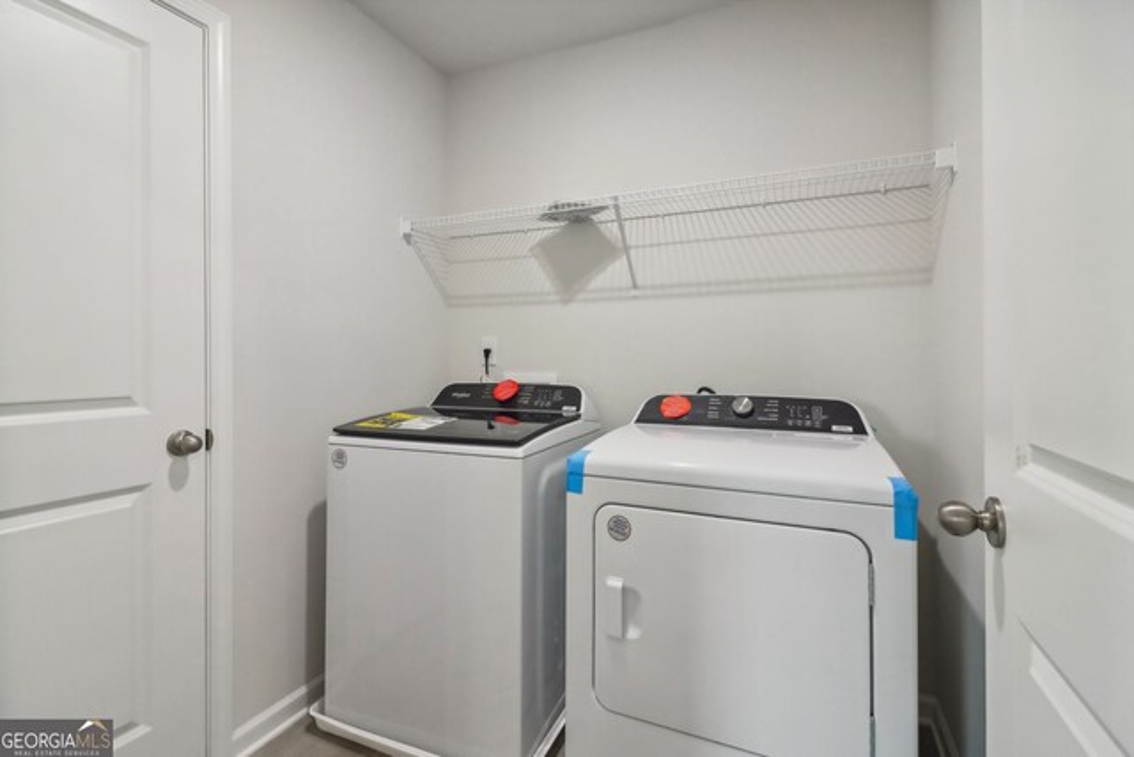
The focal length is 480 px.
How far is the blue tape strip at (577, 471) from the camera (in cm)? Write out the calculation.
Endpoints: (581, 449), (573, 493)
Physical size ≈ 11.7 cm
Size in the image = √((581 - 573)² + (493 - 449)²) = 45 px
Depth = focal length · physical size / size in the image = 480 · 11.7 / 45 = 124.8 cm
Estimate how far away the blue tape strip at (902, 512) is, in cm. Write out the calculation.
Endpoints: (903, 477), (907, 540)
Physical size ≈ 12.7 cm
Size in the image = √((907 - 903)² + (540 - 477)²) = 63 px
Depth = focal length · physical size / size in the image = 480 · 12.7 / 63 = 96.8 cm
